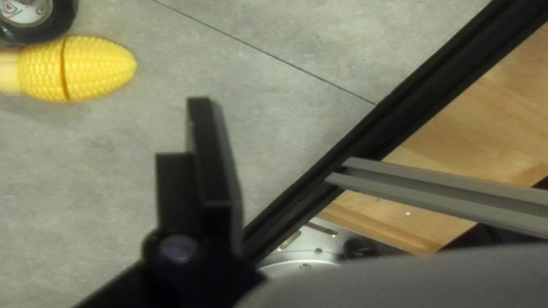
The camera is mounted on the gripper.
Q1. How far away does the toy corn @ <67, 69> sit from the point where this was shot, in millimetres?
A1. 346 mm

Q2. Please estimate how far the point at <504, 155> lies from the toy corn @ <67, 69>. Use millimetres.
A2. 292 mm

Q3. When you look at this picture and think about how far things are from the camera, which would you say is nearer, the point at <504, 155> or the point at <448, 91>?
A3. The point at <448, 91>

Q4. How far would I have to move to get from the point at <448, 91> to the point at <261, 213> in a straight line, in millimetres?
A4. 170 mm

Q5. What depth does the camera see the point at <386, 242> at, in millimetres?
A5. 528 mm

Q6. Is the point at <70, 90> at a shallower depth than the point at <261, 213>?
A6. Yes

Q7. What's the distance from my viewpoint to the point at <137, 171>, in millimetres?
A7. 459 mm

